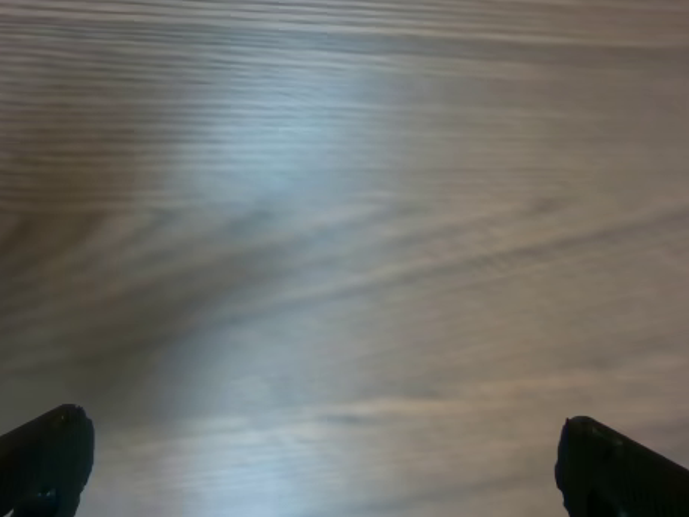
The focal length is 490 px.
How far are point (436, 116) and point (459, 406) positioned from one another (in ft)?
0.606

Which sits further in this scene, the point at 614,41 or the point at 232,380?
the point at 614,41

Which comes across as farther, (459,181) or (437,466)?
(437,466)

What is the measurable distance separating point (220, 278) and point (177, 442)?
0.098m

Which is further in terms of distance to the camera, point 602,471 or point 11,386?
point 11,386

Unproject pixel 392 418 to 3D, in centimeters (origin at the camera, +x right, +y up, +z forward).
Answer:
(3.0, -10.1, 31.1)

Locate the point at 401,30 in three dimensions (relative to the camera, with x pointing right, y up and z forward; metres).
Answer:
(0.031, 0.123, 0.266)

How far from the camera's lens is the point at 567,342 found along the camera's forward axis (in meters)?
0.341

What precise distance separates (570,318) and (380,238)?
153 millimetres

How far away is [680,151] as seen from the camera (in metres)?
0.338

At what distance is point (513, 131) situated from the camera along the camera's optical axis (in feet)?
0.976

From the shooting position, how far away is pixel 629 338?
1.173 ft

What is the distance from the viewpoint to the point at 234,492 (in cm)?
28.8

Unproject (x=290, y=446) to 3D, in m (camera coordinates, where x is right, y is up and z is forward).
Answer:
(-0.033, -0.114, 0.293)

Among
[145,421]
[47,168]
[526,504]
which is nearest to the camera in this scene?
[47,168]

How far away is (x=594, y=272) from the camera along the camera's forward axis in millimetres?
336

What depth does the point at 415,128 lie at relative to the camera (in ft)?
0.915

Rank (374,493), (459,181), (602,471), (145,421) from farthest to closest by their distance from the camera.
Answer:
(374,493) > (459,181) > (145,421) > (602,471)

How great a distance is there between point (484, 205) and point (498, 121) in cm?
5.0

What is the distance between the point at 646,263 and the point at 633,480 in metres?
0.323

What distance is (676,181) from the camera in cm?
34.2

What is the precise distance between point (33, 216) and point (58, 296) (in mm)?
41

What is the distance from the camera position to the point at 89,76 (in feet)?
0.742
